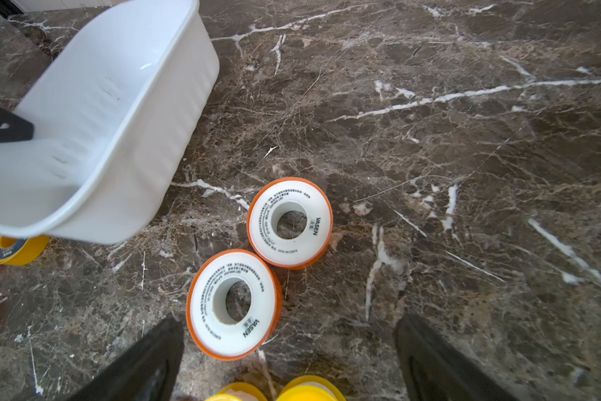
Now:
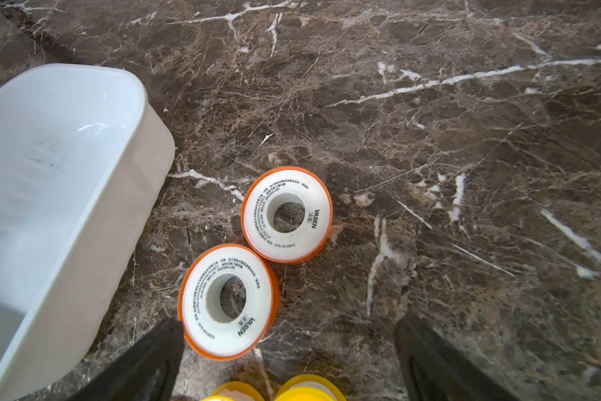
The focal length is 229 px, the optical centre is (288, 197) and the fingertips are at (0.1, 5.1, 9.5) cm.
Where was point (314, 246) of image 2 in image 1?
[315, 252]
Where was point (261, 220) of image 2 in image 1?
[265, 227]
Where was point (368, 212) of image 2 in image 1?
[366, 220]
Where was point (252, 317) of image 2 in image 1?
[257, 319]
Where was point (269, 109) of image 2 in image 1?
[273, 123]
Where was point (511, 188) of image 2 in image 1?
[500, 199]
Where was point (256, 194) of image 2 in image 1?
[261, 203]
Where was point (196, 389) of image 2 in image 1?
[201, 390]
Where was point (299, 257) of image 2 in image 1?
[301, 262]
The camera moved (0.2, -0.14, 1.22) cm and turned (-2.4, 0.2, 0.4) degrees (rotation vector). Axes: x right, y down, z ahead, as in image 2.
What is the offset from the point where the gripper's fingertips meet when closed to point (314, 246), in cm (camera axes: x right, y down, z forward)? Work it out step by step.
Same point in image 1: (315, 252)
Lens distortion: small
Without the rotation = (315, 252) rotated by (2.4, -0.2, -0.4) degrees = (314, 242)
Shift in y = 242 - 246 = -4 px, too small to triangulate
Depth by eye: about 16.4 cm
Right of the camera: about 1.8 cm
Down from the camera: about 3.3 cm
Offset = (right, down, depth) - fingertips = (1.8, 3.3, 16.4) - (0.1, 5.1, 9.5) = (1.7, -1.8, 6.9) cm
Would closing now pinch that exact spot? no
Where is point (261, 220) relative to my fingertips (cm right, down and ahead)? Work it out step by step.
Same point in image 1: (265, 227)
Lens distortion: small
Without the rotation = (265, 227) rotated by (2.4, -0.2, -0.4) degrees = (264, 217)
Shift in x = 264 - 261 = 3 px, too small to triangulate
Depth by eye: about 17.8 cm
Right of the camera = (x - centre x) * depth / focal length = (261 - 288) * 17.8 / 229 = -2.1 cm
Down from the camera = (y - centre y) * depth / focal length = (220 - 197) * 17.8 / 229 = 1.8 cm
Offset = (right, down, depth) - fingertips = (-2.1, 1.8, 17.8) - (0.1, 5.1, 9.5) = (-2.2, -3.3, 8.3) cm
Would closing now pinch that exact spot? no
